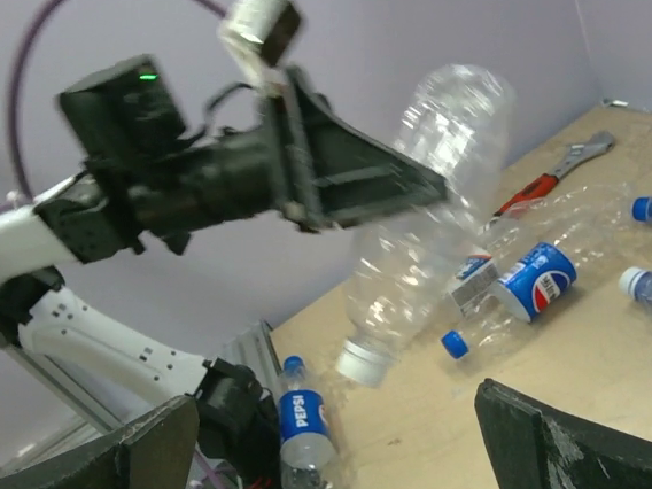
Q: Tell me how far it is between the point at <119, 5> and the point at <207, 388>. (Unit: centimetres) Digits only.
A: 49.8
Q: What is the direct line distance between the point at <511, 383> and the point at <273, 124> in centimetres? Digits only.
A: 39.0
Q: In three-dimensional space, how far apart are the point at <284, 308> and the point at <462, 410> in centimetres? Digits only.
A: 41.4
Q: For the point at <40, 56> and the point at <273, 124>, how much farther from the camera is the first in centimetres? Digits only.
A: 34.3
Q: Identify the one closer to the camera: the point at <284, 308> or the point at <511, 383>.
A: point at <511, 383>
Q: Report the depth difference of the point at <119, 5> with respect to the point at <207, 388>. (Unit: centimetres) Digits only.
A: 10.3
Q: Does the point at <462, 410> lie beyond 30 cm of the camera? Yes or no?
A: yes
